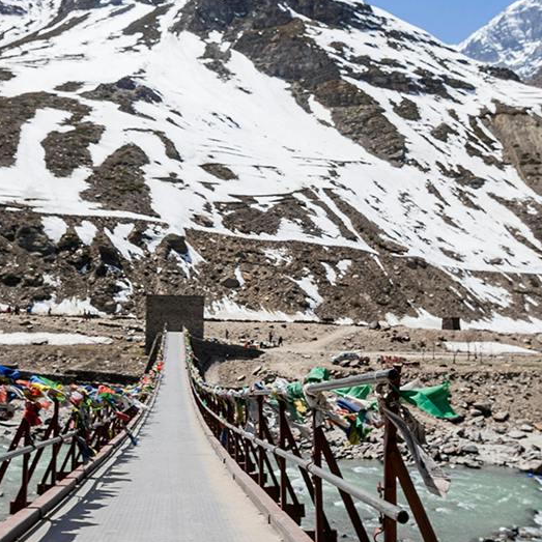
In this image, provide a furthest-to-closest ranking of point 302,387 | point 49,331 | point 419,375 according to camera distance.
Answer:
point 49,331, point 419,375, point 302,387

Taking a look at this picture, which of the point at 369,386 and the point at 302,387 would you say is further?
the point at 302,387

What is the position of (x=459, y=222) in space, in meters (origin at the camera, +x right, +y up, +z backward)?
(21.33, 5.70, -78.23)

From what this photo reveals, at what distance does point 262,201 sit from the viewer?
220ft

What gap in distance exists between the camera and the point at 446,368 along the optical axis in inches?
1093

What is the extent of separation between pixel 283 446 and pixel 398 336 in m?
34.4

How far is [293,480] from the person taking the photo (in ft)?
50.3

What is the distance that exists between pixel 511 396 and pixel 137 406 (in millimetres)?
13437

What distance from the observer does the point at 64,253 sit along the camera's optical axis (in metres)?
49.7

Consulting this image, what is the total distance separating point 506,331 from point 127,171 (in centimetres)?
3824

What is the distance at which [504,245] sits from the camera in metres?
75.5

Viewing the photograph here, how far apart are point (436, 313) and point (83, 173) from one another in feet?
118

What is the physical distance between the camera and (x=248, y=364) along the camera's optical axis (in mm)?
33295

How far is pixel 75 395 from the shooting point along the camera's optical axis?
9323 mm

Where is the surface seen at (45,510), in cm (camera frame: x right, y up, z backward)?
(-235, -249, -656)

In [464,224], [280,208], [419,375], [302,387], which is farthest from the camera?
[464,224]

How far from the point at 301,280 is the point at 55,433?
46771mm

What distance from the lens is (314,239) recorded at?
205ft

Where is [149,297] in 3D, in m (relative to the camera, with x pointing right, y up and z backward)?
(-7.01, -1.55, -36.67)

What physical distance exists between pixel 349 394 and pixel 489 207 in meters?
83.7

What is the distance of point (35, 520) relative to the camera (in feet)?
20.5

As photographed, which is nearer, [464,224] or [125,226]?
[125,226]

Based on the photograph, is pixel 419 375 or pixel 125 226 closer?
pixel 419 375
